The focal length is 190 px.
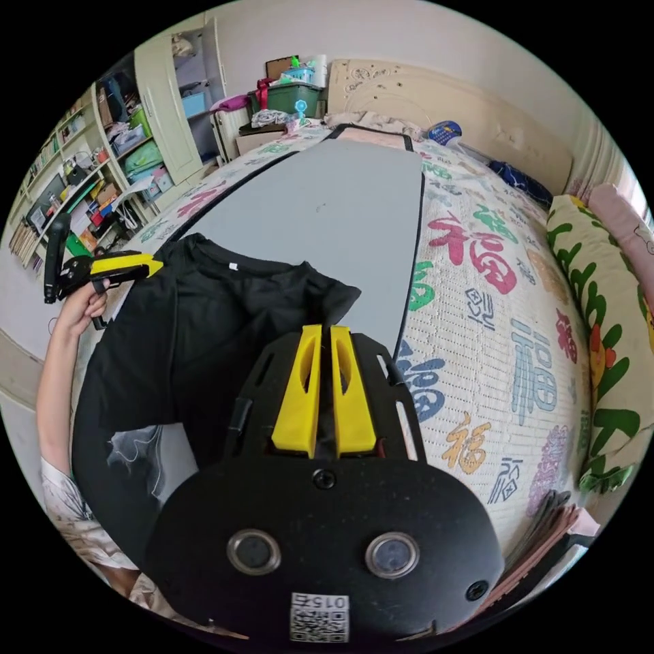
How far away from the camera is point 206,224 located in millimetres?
398

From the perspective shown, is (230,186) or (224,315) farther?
(230,186)

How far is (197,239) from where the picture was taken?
324mm

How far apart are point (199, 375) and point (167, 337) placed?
0.329 feet

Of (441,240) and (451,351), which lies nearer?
(451,351)

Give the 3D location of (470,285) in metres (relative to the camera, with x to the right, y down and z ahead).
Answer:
(0.277, -0.087, 0.303)

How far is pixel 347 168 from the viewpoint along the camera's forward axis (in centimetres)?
52.1

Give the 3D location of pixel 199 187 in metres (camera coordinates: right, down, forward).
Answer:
(-0.573, -0.640, 0.598)

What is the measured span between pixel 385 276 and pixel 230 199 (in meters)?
0.513

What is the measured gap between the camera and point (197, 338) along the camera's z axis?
0.847 feet

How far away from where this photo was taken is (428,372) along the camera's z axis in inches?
9.60

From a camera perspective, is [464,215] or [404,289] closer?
[404,289]

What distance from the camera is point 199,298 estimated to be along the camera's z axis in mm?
286

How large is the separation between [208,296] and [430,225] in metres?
0.501

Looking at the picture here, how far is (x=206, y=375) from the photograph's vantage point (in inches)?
9.25

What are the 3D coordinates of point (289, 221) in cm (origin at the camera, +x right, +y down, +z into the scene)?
(-8.3, -23.8, 37.5)

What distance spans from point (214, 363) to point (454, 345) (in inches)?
14.08

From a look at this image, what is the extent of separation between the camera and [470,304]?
0.942 feet

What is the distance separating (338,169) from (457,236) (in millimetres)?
448

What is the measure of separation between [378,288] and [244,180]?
25.11 inches

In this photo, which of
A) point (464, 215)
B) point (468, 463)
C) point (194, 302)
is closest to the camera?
point (468, 463)

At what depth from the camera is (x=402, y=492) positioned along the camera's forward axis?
0.039m

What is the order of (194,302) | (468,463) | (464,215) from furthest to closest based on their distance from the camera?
1. (464,215)
2. (194,302)
3. (468,463)
